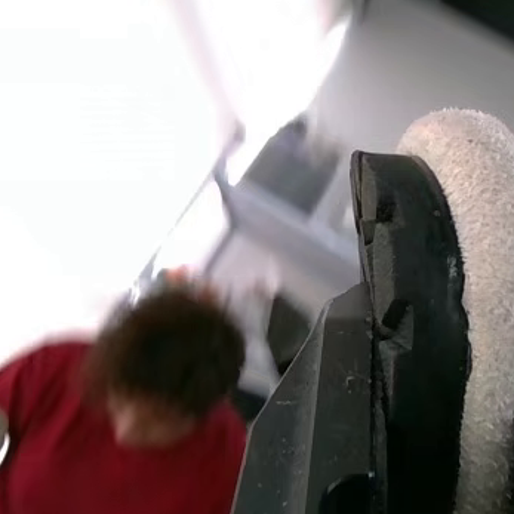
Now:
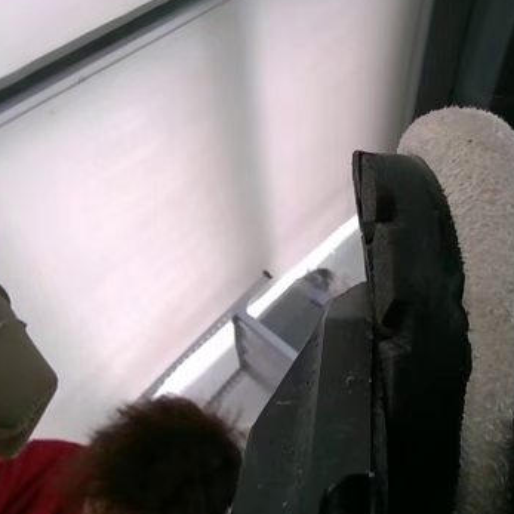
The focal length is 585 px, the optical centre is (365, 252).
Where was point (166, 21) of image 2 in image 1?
out of view
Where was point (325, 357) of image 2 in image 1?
on the gripper
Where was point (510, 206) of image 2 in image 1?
on the gripper
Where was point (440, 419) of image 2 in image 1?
on the gripper
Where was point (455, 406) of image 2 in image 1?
on the gripper
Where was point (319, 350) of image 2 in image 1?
on the gripper
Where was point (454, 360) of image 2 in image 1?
on the gripper
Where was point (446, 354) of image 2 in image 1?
on the gripper
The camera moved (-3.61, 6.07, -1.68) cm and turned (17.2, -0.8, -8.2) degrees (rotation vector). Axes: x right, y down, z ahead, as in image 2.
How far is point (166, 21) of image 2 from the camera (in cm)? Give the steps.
In image 1: out of view, so can't triangulate
Estimated depth ≈ 115.8 cm
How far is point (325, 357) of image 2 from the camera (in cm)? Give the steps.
In image 1: it moves with the camera, so can't triangulate
Estimated depth ≈ 7.1 cm
